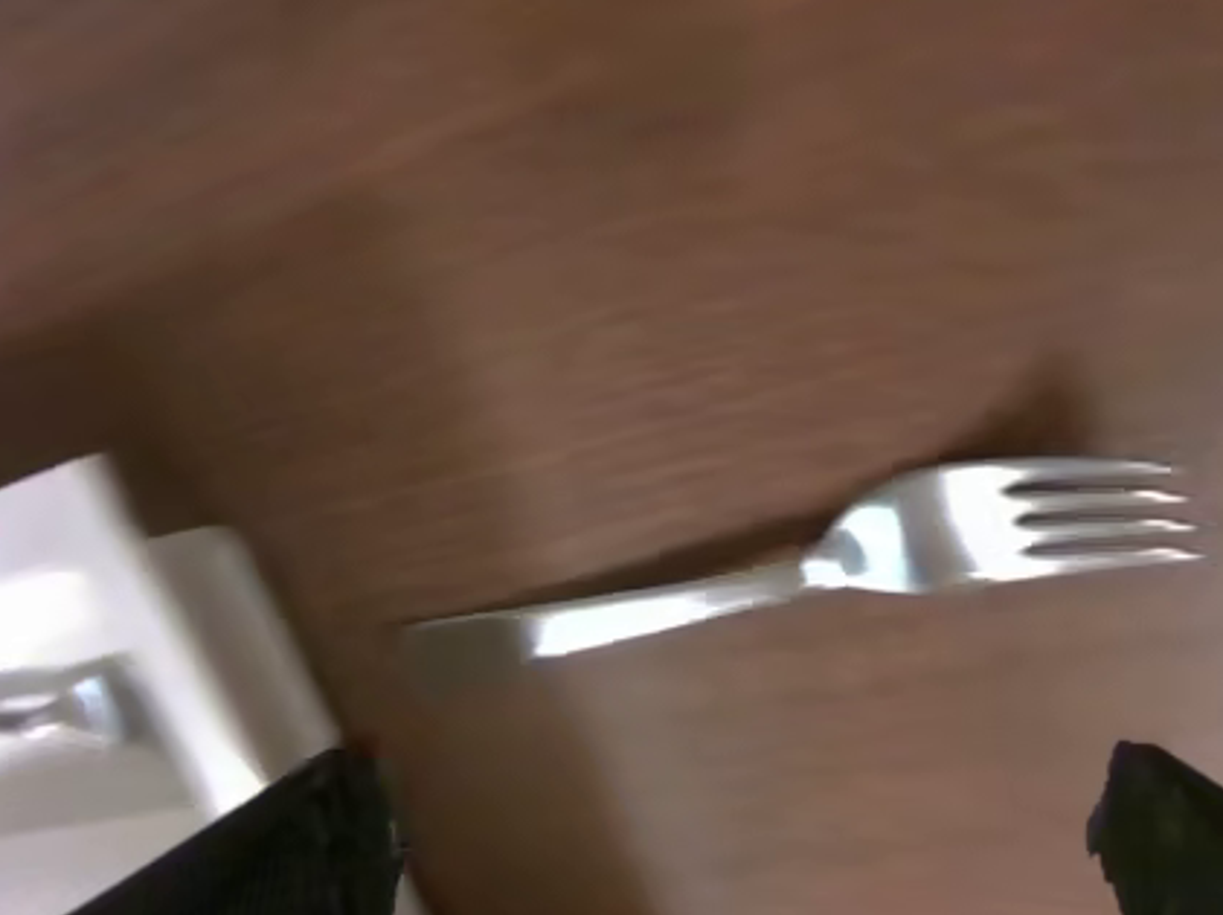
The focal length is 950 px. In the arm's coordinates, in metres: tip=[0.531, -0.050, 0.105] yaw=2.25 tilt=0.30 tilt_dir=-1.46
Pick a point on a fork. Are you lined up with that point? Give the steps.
Fork: at (1015, 518)
Where the gripper would land: (881, 475)
Error right in the image: about 0.027 m
Error up in the image: about -0.006 m
Image right, in the arm's axes = (cos(yaw), sin(yaw)) = (cos(2.25), sin(2.25)) = (-0.628, 0.778)
Image up, in the arm's axes = (-sin(yaw), cos(yaw)) = (-0.778, -0.628)
Move = error right * image right + error up * image up = 0.027 * (-0.628, 0.778) + (-0.006) * (-0.778, -0.628) = (-0.012, 0.025) m
Target = tip + move = (0.531, -0.050) + (-0.012, 0.025) = (0.519, -0.025) m
Length of the move = sqrt((-0.012)^2 + 0.025^2) = 0.028 m
Lined up (within 0.02 m)? 0.028 >= 0.02, so no
